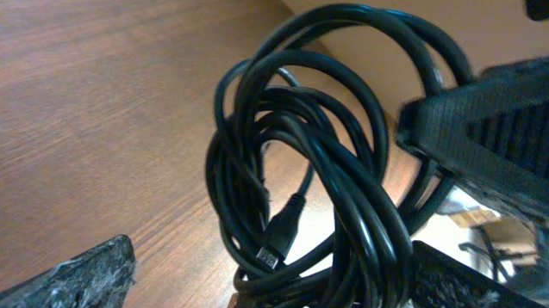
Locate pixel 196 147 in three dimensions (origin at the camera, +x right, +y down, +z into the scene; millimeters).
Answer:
(-121, -10, 432)

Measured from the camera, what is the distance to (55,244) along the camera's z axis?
0.960 ft

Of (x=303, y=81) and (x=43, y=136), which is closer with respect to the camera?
(x=43, y=136)

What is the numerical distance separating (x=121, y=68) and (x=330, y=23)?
42.4 cm

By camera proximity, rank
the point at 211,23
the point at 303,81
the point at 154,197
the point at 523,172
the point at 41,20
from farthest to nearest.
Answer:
the point at 303,81 → the point at 211,23 → the point at 41,20 → the point at 154,197 → the point at 523,172

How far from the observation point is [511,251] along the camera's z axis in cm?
219.3

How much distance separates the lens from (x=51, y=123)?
34.5cm

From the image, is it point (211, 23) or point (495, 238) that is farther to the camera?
point (495, 238)

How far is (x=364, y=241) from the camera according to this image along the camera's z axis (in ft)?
0.30

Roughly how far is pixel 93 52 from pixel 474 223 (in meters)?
2.68

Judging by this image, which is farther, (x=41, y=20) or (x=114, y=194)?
(x=41, y=20)

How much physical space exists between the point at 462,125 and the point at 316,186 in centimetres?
44.5

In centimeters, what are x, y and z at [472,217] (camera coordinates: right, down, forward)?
(155.2, 49.6, 216.9)

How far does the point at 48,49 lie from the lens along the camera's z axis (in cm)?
38.6

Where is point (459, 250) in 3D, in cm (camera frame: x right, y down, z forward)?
(141.5, 74.1, 211.4)

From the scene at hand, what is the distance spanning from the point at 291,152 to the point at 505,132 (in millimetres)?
446

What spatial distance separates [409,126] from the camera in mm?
89

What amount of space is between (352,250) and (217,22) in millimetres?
609

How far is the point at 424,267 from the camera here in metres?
0.08

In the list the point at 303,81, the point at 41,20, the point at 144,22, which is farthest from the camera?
the point at 303,81

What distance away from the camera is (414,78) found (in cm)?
71.1

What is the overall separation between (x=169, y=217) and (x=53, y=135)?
0.563 ft

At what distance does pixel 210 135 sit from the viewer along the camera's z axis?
0.46m
